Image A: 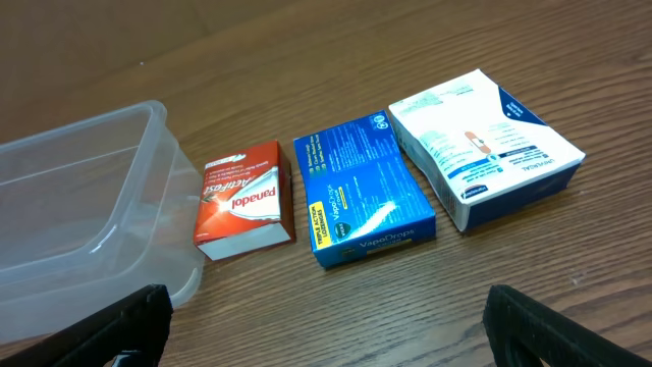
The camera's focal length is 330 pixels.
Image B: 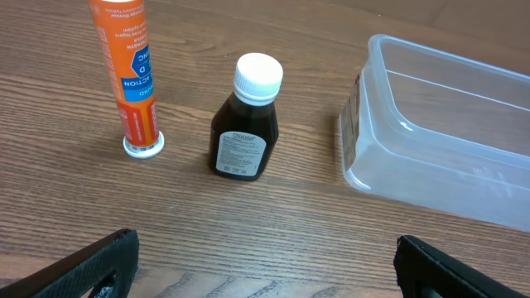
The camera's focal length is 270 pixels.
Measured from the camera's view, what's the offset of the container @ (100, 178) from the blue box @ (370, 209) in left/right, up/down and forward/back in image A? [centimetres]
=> left 24.1 centimetres, up 2.1 centimetres, forward 9.1 centimetres
